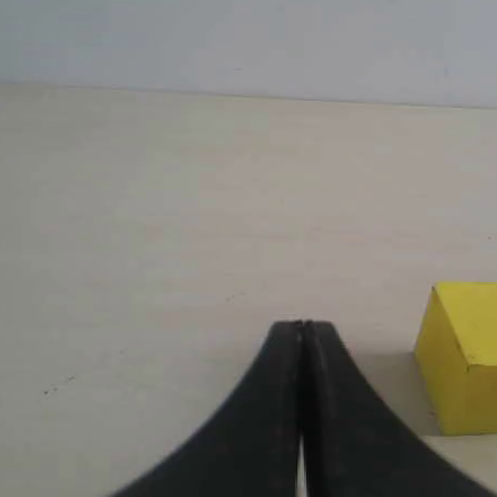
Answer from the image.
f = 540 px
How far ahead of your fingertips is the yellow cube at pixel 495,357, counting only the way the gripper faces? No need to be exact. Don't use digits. thirteen centimetres
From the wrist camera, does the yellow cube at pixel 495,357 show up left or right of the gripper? right
